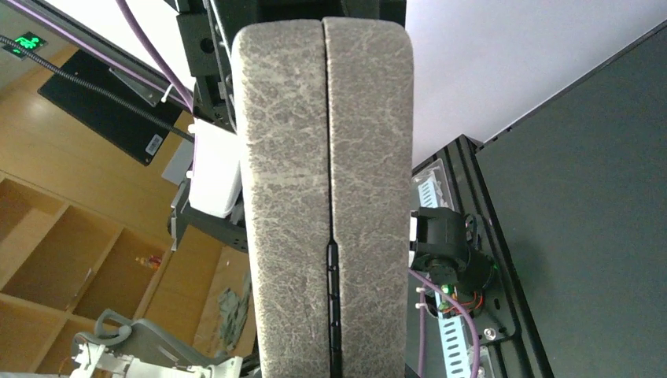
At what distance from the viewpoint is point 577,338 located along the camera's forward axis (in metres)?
0.373

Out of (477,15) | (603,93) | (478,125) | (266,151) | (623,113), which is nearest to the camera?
(266,151)

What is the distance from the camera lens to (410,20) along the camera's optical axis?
55.8 cm

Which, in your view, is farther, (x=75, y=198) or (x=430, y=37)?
(x=75, y=198)

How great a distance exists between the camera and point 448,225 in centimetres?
44.0

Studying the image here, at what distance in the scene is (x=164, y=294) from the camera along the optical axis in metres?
3.431

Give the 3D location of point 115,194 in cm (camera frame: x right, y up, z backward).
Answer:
(-220.5, -4.9, -347.6)

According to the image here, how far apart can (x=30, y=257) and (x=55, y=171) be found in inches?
32.41

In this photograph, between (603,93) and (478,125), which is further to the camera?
(478,125)

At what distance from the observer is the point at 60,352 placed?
2741 millimetres

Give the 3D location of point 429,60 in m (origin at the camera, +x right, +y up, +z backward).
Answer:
(0.178, 0.231, -0.604)

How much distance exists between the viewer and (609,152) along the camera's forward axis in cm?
44.2

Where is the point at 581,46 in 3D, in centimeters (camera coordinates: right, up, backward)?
(42.5, 24.1, -56.7)

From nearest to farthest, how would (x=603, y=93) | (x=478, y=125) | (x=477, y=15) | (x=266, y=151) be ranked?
(x=266, y=151) → (x=603, y=93) → (x=477, y=15) → (x=478, y=125)

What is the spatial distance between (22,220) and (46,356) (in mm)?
1198

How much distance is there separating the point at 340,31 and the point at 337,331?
69 mm

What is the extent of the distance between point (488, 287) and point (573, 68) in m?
0.424

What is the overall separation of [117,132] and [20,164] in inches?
132.26

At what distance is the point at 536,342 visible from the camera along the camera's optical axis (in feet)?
1.332

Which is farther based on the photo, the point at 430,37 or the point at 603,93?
the point at 430,37

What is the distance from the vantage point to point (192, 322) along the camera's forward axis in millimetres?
3482

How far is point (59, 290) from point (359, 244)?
3813mm

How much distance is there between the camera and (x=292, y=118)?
7.2cm
